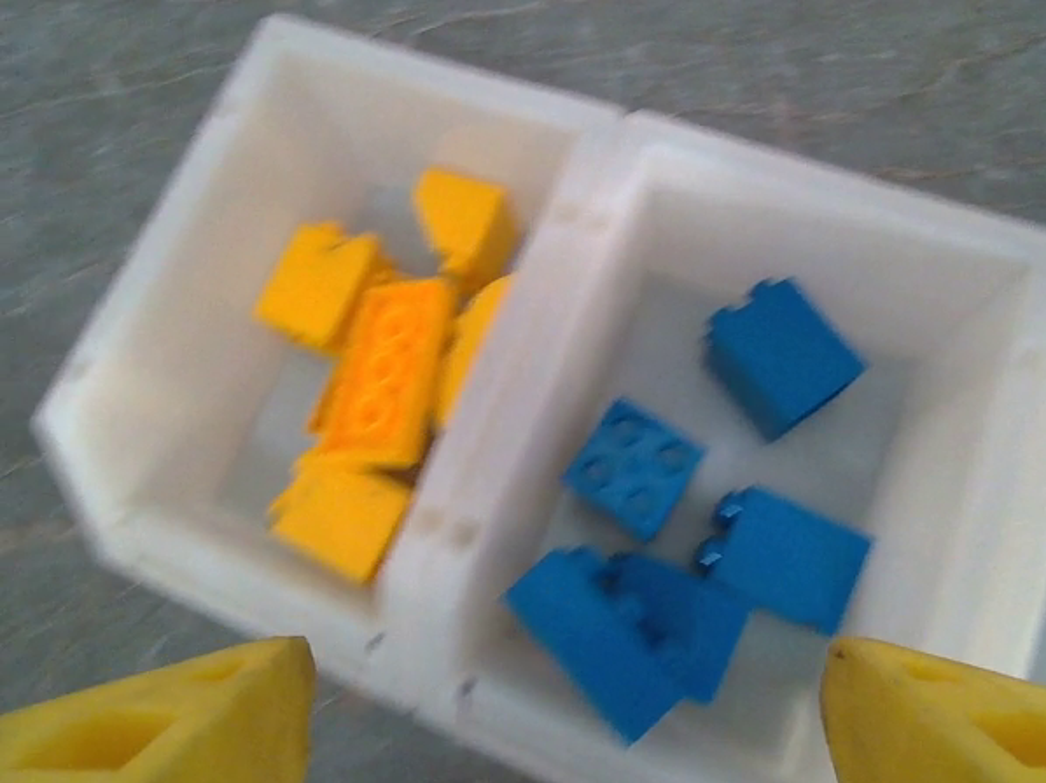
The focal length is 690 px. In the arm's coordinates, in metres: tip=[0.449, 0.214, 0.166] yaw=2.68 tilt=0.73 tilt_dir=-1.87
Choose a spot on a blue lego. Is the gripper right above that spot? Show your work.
Blue lego: at (779, 357)
Spot straight below the gripper: (613, 638)
Error right in the image ~ 0.051 m
Error up in the image ~ 0.082 m
Image right, in the arm's axes = (cos(yaw), sin(yaw)) = (cos(2.68), sin(2.68)) = (-0.895, 0.445)
Image up, in the arm's axes = (-sin(yaw), cos(yaw)) = (-0.445, -0.895)
Move = error right * image right + error up * image up = 0.051 * (-0.895, 0.445) + 0.082 * (-0.445, -0.895) = (-0.082, -0.051) m
New position = tip + move = (0.449, 0.214) + (-0.082, -0.051) = (0.367, 0.163) m
Distance to move = sqrt((-0.082)**2 + (-0.051)**2) = 0.097 m
Lined up (within 0.02 m)? 0.097 >= 0.02, so no
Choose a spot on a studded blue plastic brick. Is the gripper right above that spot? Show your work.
Studded blue plastic brick: at (787, 558)
Spot straight below the gripper: (613, 638)
Error right in the image ~ 0.049 m
Error up in the image ~ 0.021 m
Image right, in the arm's axes = (cos(yaw), sin(yaw)) = (cos(2.68), sin(2.68)) = (-0.895, 0.445)
Image up, in the arm's axes = (-sin(yaw), cos(yaw)) = (-0.445, -0.895)
Move = error right * image right + error up * image up = 0.049 * (-0.895, 0.445) + 0.021 * (-0.445, -0.895) = (-0.053, 0.003) m
New position = tip + move = (0.449, 0.214) + (-0.053, 0.003) = (0.396, 0.217) m
Distance to move = sqrt((-0.053)**2 + 0.003**2) = 0.053 m
Lined up (within 0.02 m)? 0.053 >= 0.02, so no
